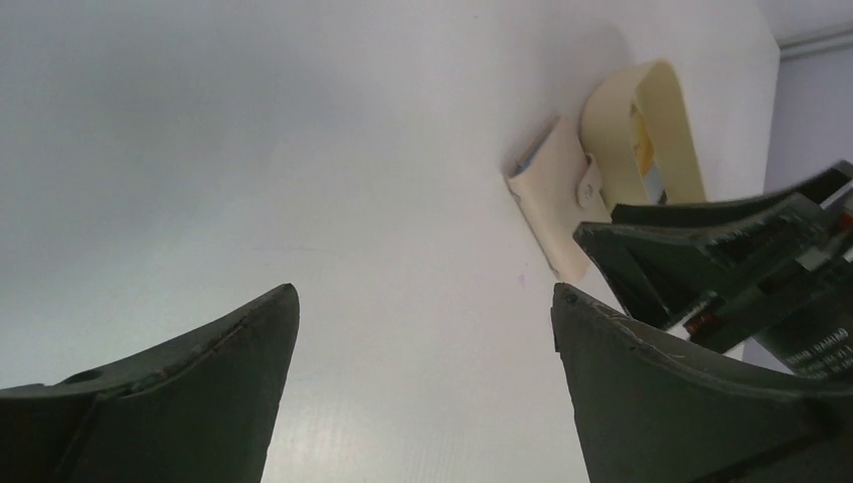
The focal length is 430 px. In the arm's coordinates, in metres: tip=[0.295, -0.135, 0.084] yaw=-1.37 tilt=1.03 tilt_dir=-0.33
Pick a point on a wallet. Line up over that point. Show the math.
Wallet: at (548, 196)
Going straight down, the gripper lands at: (323, 275)
Gap right in the picture ≈ 0.163 m
Gap up in the picture ≈ 0.042 m
Picture right, in the arm's axes = (cos(yaw), sin(yaw)) = (cos(-1.37), sin(-1.37)) = (0.199, -0.980)
Picture up, in the arm's axes = (-sin(yaw), cos(yaw)) = (0.980, 0.199)
Move = gap right · picture right + gap up · picture up = 0.163 · (0.199, -0.980) + 0.042 · (0.980, 0.199) = (0.074, -0.151) m
Target = tip + move = (0.295, -0.135) + (0.074, -0.151) = (0.369, -0.286) m
Distance to move = √(0.074² + (-0.151)²) = 0.168 m
Lined up already (within 0.02 m)? 0.168 ≥ 0.02, so no
